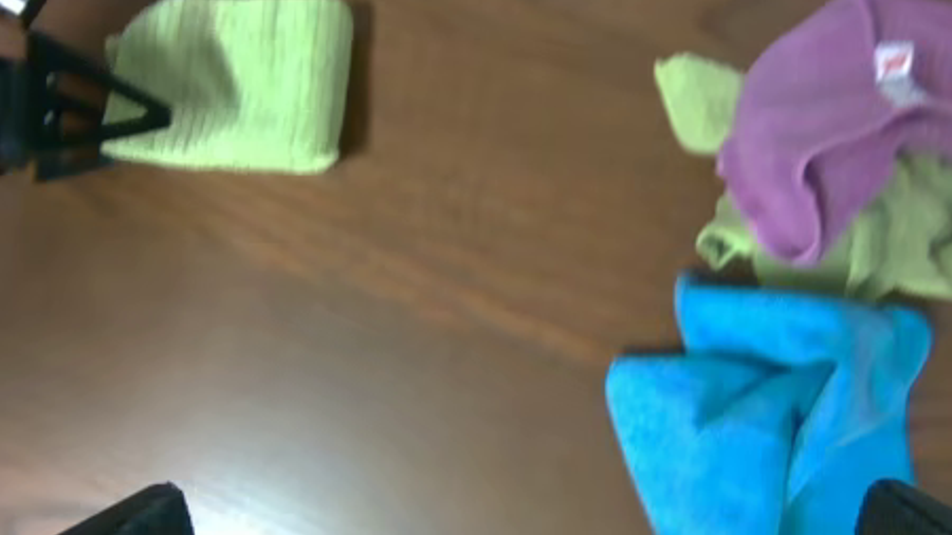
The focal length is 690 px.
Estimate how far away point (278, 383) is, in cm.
45.9
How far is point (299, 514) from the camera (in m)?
0.44
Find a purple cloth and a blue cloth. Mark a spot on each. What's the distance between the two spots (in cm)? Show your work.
Purple cloth: at (813, 144), depth ~ 36.2 cm
Blue cloth: at (762, 415), depth ~ 38.4 cm
Gap across the image ~ 14.9 cm
Depth gap = 38.4 - 36.2 = 2.2 cm
Straight-line distance = sqrt(gap across the image**2 + depth gap**2) = sqrt(14.9**2 + 2.2**2) = 15.1 cm
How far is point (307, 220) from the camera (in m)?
0.48
